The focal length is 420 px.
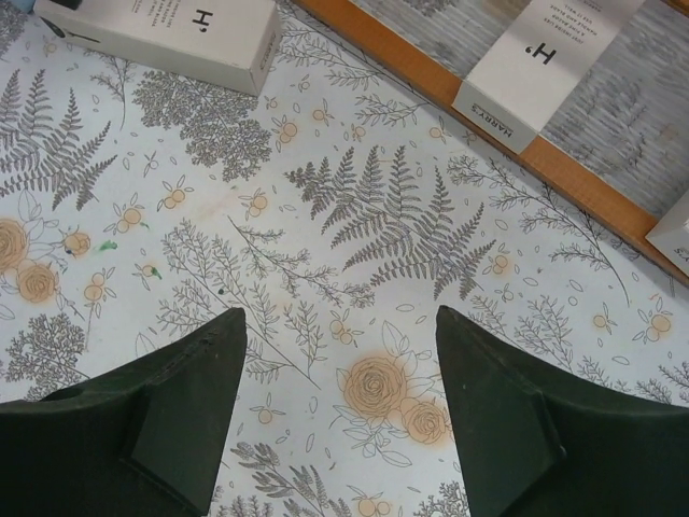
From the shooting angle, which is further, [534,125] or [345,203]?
[345,203]

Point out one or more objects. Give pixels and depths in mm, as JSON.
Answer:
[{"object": "white box", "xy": [549, 60], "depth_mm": 256}]

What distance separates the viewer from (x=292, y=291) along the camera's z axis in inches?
11.72

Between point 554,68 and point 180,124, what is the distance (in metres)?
0.260

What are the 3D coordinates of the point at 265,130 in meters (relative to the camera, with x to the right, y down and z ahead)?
(-0.060, -0.099, 0.316)

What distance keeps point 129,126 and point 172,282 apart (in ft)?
0.413

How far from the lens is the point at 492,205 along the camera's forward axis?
0.305 m

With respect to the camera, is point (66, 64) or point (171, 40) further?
point (66, 64)

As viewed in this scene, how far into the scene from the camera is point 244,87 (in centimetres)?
31.2

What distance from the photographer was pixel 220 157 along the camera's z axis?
0.313 m

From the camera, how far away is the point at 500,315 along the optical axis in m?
0.293

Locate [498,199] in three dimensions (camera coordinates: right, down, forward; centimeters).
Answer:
(11.2, -4.6, 30.5)

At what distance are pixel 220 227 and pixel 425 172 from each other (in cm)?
15.5

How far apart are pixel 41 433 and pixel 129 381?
33 millimetres

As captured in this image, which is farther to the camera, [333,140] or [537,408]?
[333,140]

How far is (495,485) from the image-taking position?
0.092m

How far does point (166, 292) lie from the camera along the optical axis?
299 millimetres

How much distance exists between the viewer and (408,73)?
0.296m
